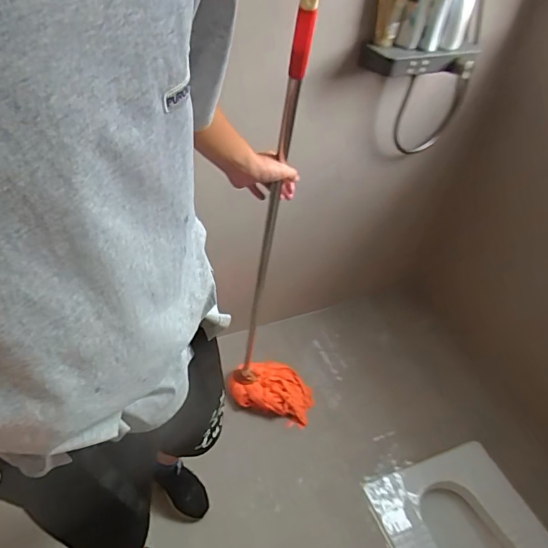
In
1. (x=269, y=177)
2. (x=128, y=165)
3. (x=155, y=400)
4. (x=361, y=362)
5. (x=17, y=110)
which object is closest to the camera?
(x=17, y=110)

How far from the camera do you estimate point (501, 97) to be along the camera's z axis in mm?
1676

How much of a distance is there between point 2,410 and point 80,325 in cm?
7.1

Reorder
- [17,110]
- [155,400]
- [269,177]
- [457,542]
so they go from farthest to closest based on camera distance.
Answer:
1. [457,542]
2. [269,177]
3. [155,400]
4. [17,110]

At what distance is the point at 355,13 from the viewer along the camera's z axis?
1.234 m

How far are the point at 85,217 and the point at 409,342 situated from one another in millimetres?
2021

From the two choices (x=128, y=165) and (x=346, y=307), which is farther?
(x=346, y=307)

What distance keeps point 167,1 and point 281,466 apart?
4.740 ft

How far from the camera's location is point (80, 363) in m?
0.313

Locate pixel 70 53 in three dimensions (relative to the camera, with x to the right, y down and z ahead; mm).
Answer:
(-97, -106, 214)

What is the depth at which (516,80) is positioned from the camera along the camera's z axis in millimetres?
1571

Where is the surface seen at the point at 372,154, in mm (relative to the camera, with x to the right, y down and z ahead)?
(322, -392, 1506)

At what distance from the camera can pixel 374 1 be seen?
3.941 feet

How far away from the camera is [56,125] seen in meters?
0.220

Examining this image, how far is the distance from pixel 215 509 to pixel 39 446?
3.783ft

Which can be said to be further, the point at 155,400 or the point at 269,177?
the point at 269,177

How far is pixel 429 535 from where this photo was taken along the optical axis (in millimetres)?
1370

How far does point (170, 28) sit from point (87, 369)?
0.234 meters

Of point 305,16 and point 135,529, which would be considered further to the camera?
point 135,529

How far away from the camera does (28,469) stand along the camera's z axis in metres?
0.446

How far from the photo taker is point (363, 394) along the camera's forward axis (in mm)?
2003

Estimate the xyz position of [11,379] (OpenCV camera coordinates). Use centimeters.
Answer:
(-16.2, 6.5, 27.2)

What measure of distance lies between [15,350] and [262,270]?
0.804m
